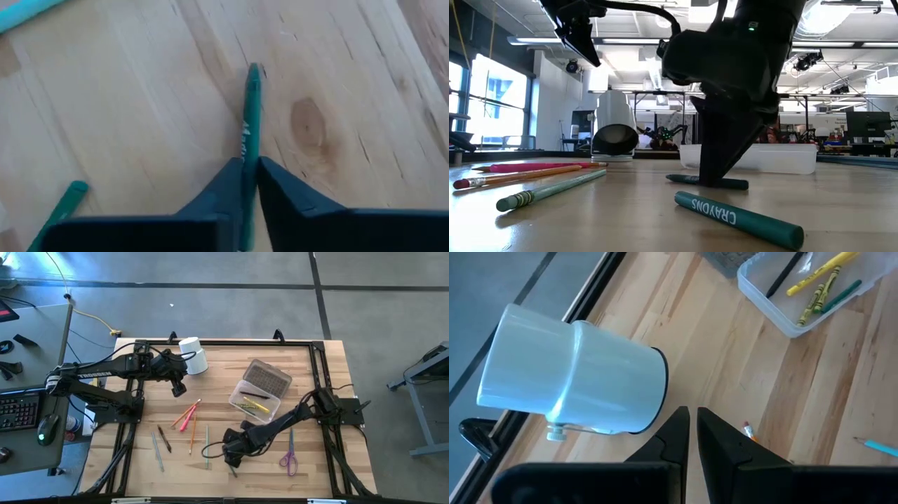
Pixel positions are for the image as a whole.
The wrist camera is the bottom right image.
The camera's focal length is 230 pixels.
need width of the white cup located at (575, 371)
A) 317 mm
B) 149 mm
B
